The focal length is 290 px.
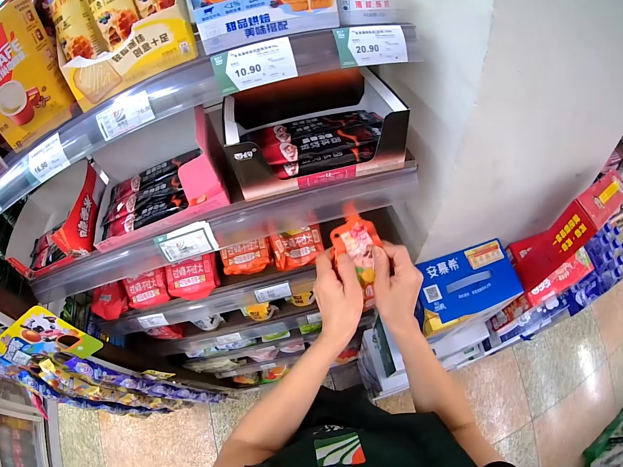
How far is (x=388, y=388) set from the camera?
0.75m

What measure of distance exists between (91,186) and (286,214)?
0.30 metres

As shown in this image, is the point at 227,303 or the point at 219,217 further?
the point at 227,303

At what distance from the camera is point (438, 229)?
1.450ft

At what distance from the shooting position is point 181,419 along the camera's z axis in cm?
121.0

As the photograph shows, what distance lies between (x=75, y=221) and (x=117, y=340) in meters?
0.43

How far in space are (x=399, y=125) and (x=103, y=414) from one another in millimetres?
2032

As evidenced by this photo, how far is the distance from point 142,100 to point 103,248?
7.67 inches

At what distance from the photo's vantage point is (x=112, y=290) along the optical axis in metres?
0.45

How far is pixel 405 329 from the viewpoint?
1.181 ft

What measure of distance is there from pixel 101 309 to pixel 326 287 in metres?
0.43

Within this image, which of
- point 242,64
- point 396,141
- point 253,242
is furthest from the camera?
point 253,242

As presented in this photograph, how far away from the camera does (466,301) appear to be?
1.593 ft

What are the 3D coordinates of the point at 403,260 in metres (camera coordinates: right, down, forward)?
(0.120, 0.034, 0.368)

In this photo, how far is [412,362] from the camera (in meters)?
0.36

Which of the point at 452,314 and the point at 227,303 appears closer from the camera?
the point at 452,314

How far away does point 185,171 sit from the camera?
0.838 ft

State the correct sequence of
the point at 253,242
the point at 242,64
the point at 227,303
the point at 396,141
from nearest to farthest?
the point at 242,64, the point at 396,141, the point at 253,242, the point at 227,303

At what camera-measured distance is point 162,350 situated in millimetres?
719

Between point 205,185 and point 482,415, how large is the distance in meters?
1.67

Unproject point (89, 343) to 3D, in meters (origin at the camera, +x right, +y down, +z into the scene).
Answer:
(-0.355, 0.171, 0.342)

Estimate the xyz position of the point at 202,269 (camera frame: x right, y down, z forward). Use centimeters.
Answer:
(-17.6, 5.8, 44.7)

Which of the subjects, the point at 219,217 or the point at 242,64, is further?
the point at 219,217
